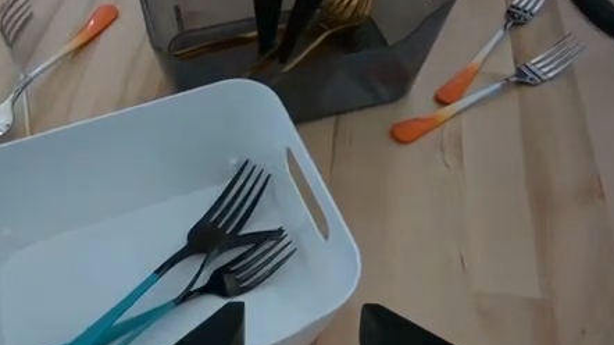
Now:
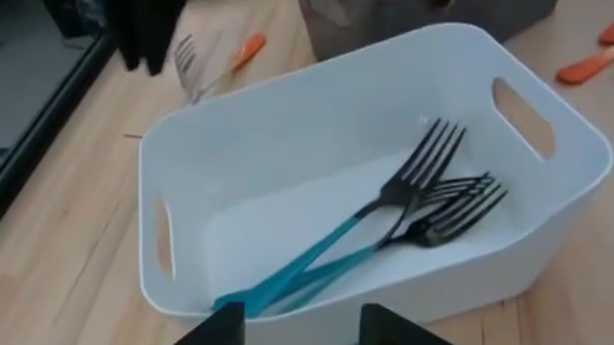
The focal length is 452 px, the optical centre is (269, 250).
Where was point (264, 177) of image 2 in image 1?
[82, 215]
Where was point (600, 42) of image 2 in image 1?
[436, 99]
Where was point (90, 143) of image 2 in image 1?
out of view
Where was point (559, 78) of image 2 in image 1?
[392, 134]
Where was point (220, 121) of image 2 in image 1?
[20, 165]
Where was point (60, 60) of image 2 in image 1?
out of view
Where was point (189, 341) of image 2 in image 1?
on the gripper
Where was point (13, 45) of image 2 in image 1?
out of view
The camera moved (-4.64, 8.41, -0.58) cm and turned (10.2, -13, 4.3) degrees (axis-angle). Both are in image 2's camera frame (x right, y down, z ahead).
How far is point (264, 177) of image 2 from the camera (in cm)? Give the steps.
In image 1: (82, 215)
Lens distortion: small
Without the rotation = (82, 215) rotated by (-10.2, 13, -4.3) degrees = (194, 305)
Shift in y = 305 − 177 = 128 px
Pixels from centre = 305 − 250 = 55 px
Depth = (focal length × move down − pixels from centre × move ahead) / shift = (452 × 8.41 − 55 × (-0.58)) / 128 = (3801.32 − (-31.9)) / 128 = 3833.22 / 128 = 29.9 cm
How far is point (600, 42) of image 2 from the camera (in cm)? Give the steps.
In image 1: (436, 99)
Lens distortion: small
Without the rotation = (436, 99) rotated by (-10.2, 13, -4.3) degrees = (544, 156)
Shift in y = 156 − 42 = 114 px
Pixels from centre = 156 − 250 = -94 px
Depth = (focal length × move down − pixels from centre × move ahead) / shift = (452 × 8.41 − (-94) × (-0.58)) / 114 = (3801.32 − 54.52) / 114 = 3746.8 / 114 = 32.9 cm
